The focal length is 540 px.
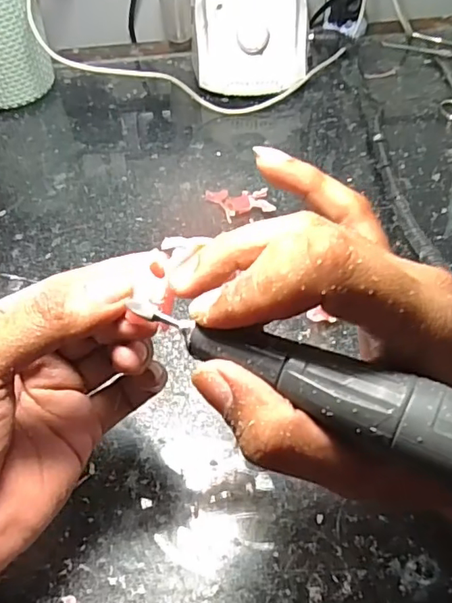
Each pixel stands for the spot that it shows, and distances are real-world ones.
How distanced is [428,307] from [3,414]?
0.144 m

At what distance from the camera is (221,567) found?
0.812 ft

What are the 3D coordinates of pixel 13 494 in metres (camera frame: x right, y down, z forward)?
(-0.080, 0.073, 0.202)

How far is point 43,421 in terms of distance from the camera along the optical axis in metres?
0.225

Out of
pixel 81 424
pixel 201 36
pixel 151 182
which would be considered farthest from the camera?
pixel 201 36

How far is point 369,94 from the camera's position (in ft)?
1.670

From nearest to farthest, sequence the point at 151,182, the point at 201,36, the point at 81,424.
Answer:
the point at 81,424
the point at 151,182
the point at 201,36

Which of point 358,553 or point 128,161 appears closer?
point 358,553

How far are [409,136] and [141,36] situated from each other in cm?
30.8

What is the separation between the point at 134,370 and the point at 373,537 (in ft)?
0.478

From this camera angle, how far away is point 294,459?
0.516 feet

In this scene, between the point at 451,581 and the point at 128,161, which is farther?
the point at 128,161

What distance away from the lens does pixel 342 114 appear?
0.493 m

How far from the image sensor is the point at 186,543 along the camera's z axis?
0.255 m

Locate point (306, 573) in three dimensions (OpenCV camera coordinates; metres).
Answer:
(0.037, 0.126, 0.245)

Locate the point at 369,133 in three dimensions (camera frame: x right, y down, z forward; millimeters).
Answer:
(122, -142, 465)

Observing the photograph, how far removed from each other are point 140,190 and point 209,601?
0.973 ft

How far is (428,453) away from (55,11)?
582mm

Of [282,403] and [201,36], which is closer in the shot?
[282,403]

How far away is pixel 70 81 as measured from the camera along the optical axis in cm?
53.0

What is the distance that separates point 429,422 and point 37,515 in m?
0.151

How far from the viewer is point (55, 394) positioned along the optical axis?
0.232 metres

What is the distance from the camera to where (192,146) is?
1.524 feet
